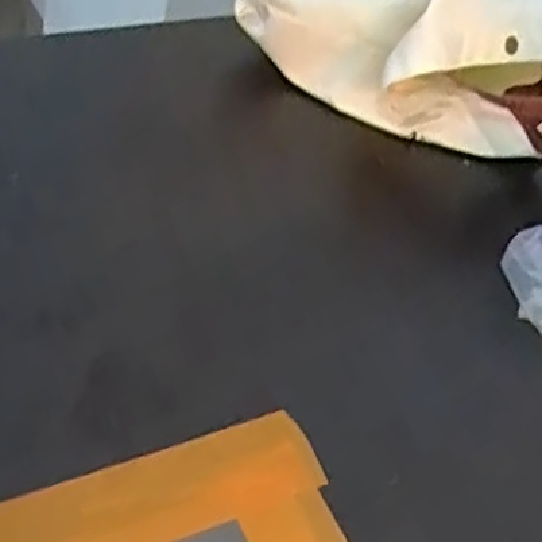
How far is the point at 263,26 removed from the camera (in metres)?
0.603

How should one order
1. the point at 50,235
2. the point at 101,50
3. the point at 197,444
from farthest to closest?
the point at 101,50
the point at 50,235
the point at 197,444

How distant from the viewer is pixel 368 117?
0.604 m

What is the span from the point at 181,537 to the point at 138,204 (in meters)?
0.210

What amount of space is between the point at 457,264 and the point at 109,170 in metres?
0.234

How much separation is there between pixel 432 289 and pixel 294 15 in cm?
21.0

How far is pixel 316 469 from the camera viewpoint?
0.400 metres

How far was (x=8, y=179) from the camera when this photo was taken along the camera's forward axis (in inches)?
19.01

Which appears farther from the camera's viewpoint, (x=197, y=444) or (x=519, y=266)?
(x=519, y=266)

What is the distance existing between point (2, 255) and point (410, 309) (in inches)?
9.89

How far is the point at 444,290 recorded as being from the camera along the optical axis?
559 millimetres

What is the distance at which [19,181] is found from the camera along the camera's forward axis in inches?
19.09

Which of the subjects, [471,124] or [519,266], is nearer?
[519,266]

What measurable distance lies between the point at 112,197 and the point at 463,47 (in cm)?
25.7

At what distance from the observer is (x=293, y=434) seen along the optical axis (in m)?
0.409

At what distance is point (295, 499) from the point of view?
1.274ft

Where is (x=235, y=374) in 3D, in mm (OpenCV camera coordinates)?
(-20, 58, 480)

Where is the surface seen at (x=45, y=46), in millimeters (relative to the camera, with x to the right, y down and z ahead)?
(-157, -156, 577)

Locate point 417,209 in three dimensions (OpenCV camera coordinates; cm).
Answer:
(9.8, -4.2, 58.8)

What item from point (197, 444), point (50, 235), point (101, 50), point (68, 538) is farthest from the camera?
point (101, 50)

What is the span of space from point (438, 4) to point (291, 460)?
12.63 inches

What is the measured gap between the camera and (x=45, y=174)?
1.621 feet
